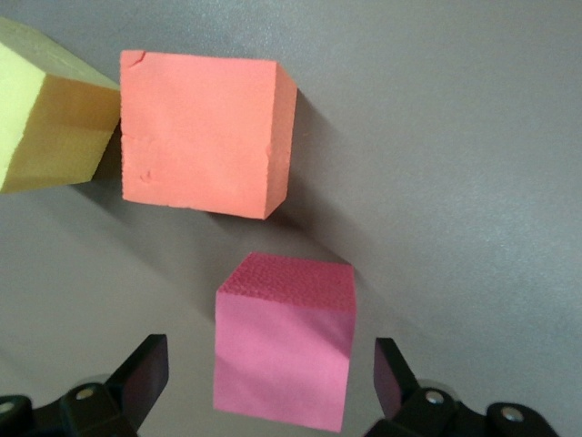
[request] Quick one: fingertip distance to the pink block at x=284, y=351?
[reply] Approx. 1.7 cm.
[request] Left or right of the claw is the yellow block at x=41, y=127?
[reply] Left.
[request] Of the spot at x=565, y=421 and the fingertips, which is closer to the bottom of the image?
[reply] The spot at x=565, y=421.
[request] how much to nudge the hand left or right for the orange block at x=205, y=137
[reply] Left: 2.4 cm.
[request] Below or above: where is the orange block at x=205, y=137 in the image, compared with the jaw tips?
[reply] Above.
